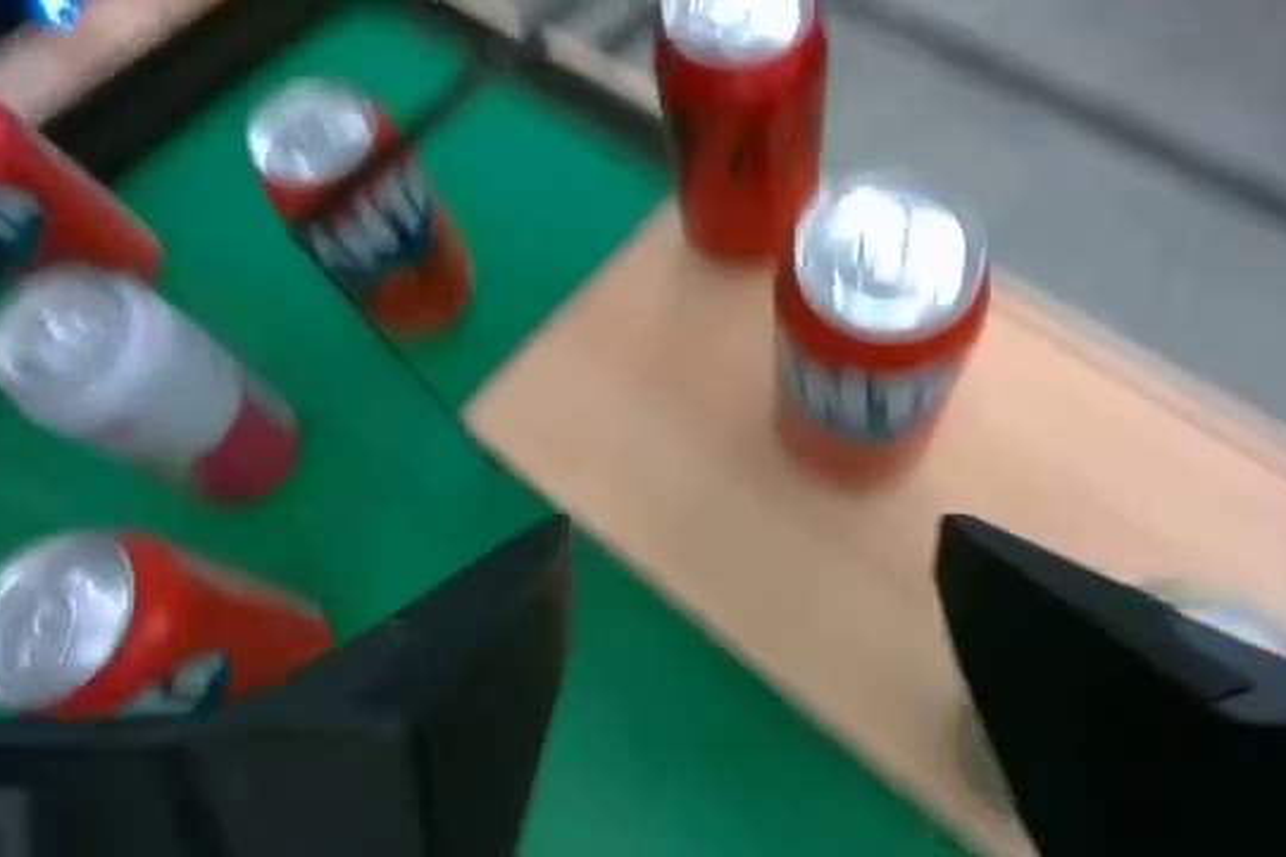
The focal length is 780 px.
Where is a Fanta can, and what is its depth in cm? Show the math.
Pixel: (384, 246)
Edge pixels: (282, 91), (439, 326)
Size in pixels = √((439 - 282)² + (326 - 91)²) = 283 px
Physical size ≈ 12.7 cm
Depth = focal length · physical size / size in pixels = 780 · 12.7 / 283 = 35.0 cm
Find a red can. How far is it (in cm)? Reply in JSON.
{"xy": [739, 55], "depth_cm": 26.2}
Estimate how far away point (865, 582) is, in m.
0.31
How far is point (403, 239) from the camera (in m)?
0.36
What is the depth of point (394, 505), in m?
0.39
